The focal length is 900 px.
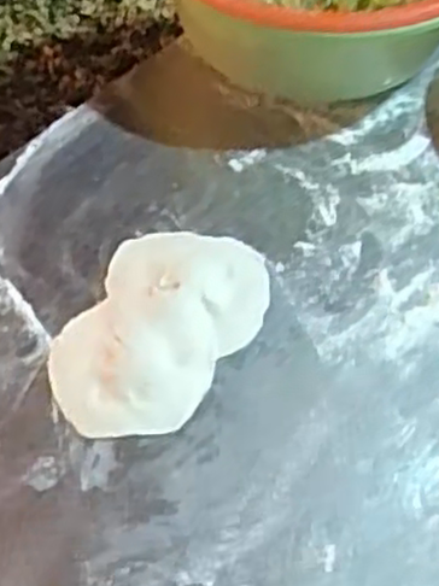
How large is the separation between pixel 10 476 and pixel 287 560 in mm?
158

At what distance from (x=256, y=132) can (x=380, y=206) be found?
0.352 ft

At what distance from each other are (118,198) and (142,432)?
0.17m

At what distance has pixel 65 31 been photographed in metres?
0.92

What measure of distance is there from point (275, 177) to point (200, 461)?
213mm

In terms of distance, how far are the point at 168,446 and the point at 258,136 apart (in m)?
0.24

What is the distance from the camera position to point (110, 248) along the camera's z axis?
1.947 feet

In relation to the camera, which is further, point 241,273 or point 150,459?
point 241,273

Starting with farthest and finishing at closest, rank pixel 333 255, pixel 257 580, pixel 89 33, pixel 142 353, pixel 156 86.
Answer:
1. pixel 89 33
2. pixel 156 86
3. pixel 333 255
4. pixel 142 353
5. pixel 257 580

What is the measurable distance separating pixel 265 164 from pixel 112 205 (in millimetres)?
112

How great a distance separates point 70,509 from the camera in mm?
502

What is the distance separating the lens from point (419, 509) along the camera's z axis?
50.2 cm

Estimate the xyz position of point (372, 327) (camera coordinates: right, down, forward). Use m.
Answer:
(0.094, 0.021, 0.561)

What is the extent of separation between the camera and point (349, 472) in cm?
51.3

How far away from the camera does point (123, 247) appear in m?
0.59

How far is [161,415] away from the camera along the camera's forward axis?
52.4 centimetres

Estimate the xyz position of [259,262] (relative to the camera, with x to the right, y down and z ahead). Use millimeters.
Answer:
(26, -20, 587)

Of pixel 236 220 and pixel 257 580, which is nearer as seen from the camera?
pixel 257 580

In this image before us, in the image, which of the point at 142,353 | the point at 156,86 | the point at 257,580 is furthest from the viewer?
the point at 156,86

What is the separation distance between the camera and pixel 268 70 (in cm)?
67.4

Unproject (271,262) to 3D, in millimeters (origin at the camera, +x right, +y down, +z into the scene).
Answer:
(34, -20, 587)

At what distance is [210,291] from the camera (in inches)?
22.17
